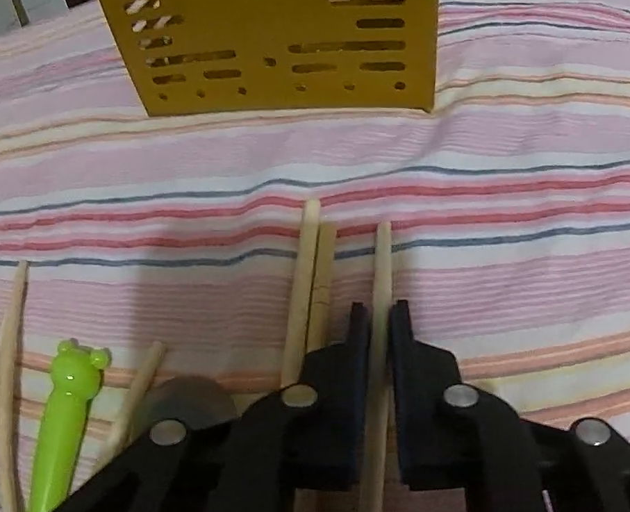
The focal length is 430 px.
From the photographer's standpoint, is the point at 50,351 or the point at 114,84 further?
the point at 114,84

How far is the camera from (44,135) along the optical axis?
21.5 cm

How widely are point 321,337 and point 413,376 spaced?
4.6 centimetres

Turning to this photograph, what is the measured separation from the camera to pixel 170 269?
0.494 ft

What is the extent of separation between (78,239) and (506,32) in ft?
0.796

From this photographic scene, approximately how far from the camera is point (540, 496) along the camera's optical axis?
0.050 m

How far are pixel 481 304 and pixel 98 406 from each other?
0.429ft

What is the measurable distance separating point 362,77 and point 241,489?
0.164 m

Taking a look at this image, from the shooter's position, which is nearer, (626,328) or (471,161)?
(626,328)

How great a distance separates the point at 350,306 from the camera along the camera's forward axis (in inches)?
5.18

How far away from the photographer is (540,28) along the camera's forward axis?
7.73 inches

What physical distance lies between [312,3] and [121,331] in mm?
142

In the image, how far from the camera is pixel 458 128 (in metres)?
0.164

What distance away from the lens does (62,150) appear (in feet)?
0.665

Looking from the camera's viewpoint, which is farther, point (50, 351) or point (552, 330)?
point (50, 351)

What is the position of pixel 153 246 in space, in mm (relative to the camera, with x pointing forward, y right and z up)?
(158, -63, 2)

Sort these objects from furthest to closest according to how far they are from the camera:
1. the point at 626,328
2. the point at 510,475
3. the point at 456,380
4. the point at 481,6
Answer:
the point at 481,6 → the point at 626,328 → the point at 456,380 → the point at 510,475

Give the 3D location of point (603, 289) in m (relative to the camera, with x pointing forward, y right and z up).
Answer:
(0.117, 0.094, -0.014)

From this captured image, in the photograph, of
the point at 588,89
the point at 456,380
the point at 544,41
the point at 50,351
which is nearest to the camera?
the point at 456,380

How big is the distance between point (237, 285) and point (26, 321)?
9.9 cm

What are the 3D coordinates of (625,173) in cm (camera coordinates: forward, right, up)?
(13.8, 12.5, 3.1)

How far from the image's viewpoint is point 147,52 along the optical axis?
176 mm

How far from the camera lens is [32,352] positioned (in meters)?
0.141
